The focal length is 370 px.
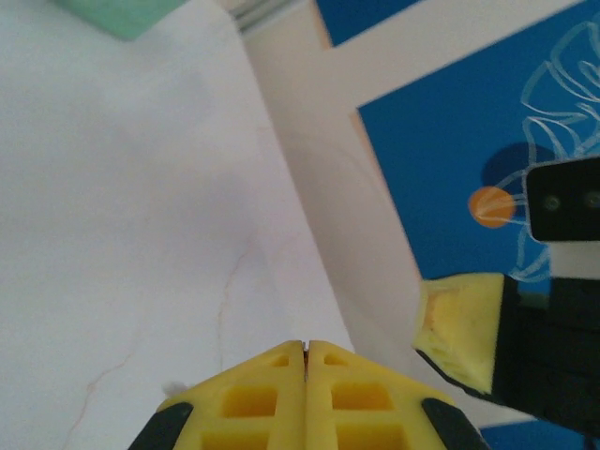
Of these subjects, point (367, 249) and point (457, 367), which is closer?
point (457, 367)

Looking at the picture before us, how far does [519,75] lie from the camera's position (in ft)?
1.733

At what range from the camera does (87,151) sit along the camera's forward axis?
0.769 feet

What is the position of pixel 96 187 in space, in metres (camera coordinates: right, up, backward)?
(-0.129, 0.023, -0.230)

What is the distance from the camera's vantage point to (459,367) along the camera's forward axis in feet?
0.534

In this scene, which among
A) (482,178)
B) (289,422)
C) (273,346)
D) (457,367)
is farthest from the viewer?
(482,178)

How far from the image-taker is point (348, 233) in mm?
615

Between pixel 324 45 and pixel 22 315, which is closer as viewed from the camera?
pixel 22 315

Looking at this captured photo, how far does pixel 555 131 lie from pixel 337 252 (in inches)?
14.35

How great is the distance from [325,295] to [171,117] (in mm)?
321

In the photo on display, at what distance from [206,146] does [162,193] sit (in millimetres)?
105

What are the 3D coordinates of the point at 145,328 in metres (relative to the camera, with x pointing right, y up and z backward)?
(-0.096, -0.065, -0.227)

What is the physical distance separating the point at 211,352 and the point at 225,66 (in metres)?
0.386

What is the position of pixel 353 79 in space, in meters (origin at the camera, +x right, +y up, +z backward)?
(0.088, 0.239, -0.605)

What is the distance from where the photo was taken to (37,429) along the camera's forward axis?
0.157m

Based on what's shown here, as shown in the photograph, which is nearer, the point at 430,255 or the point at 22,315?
the point at 22,315

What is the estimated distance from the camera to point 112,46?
29.7 cm

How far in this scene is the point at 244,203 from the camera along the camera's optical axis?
40.6cm

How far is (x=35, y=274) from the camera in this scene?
179 millimetres

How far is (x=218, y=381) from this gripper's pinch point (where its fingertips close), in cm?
2.9

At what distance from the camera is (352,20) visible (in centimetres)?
60.2

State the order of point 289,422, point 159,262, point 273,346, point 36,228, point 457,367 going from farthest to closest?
1. point 273,346
2. point 159,262
3. point 36,228
4. point 457,367
5. point 289,422

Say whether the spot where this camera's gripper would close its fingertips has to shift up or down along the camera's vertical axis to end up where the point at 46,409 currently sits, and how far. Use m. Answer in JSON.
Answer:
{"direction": "down", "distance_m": 0.047}

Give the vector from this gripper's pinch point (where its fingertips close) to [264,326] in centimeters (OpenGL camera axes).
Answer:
(-3.6, -6.3, -26.0)

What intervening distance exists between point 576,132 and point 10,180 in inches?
24.86

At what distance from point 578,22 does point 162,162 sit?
1.911ft

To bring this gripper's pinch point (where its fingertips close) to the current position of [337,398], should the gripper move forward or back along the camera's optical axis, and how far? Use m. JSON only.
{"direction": "back", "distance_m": 0.023}
